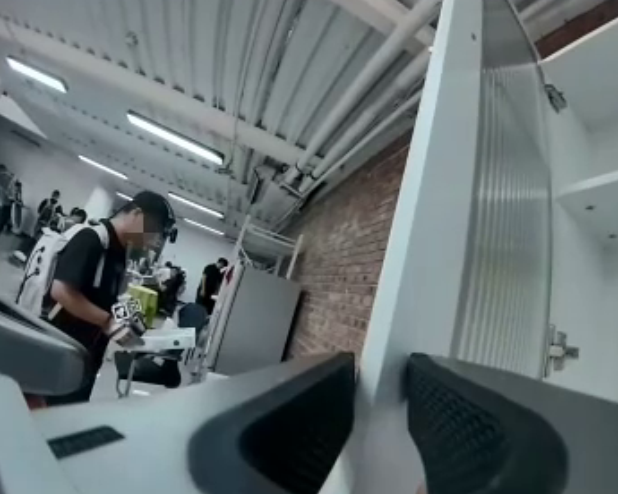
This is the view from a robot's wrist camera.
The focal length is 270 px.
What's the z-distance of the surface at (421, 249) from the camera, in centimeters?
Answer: 11.4cm
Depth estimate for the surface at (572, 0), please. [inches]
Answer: 17.7in
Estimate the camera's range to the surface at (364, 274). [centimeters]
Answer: 142.1cm
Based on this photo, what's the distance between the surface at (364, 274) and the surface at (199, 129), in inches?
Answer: 109.1in
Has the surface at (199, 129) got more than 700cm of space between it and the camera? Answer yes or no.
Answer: no
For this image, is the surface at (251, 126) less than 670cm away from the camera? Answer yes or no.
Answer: yes
